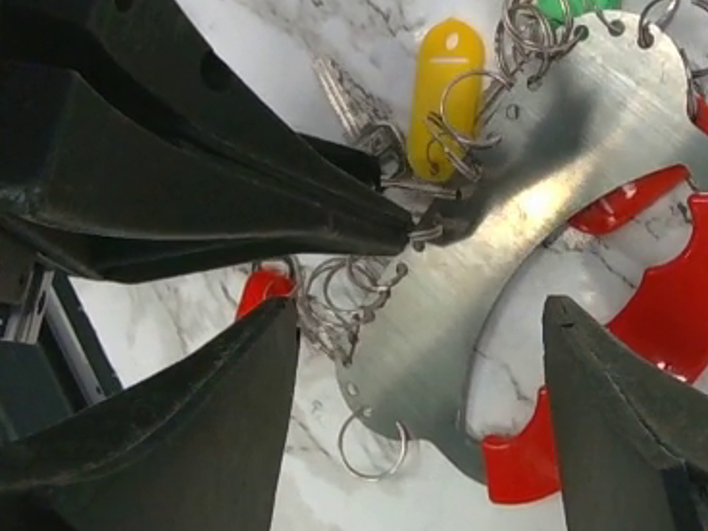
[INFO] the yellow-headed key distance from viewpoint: 22 cm
